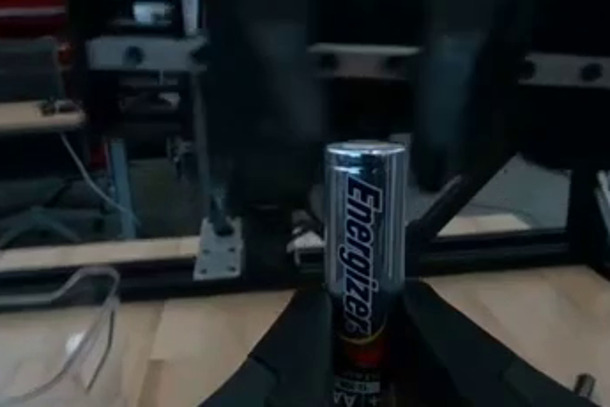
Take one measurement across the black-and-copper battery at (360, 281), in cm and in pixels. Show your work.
True span ≈ 1.3 cm
Opposite edges: (326, 281), (404, 281)
Apparent span = 404 − 326 = 78 px
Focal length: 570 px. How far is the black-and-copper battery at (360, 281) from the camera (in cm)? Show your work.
Depth = focal length × true span ÷ apparent span = 570 × 1.3 ÷ 78 = 9.5 cm
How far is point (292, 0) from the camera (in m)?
0.15
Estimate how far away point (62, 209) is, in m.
3.40
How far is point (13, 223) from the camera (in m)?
3.29
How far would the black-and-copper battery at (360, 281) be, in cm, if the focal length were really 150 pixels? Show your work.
Depth = focal length × true span ÷ apparent span = 150 × 1.3 ÷ 78 = 2.5 cm
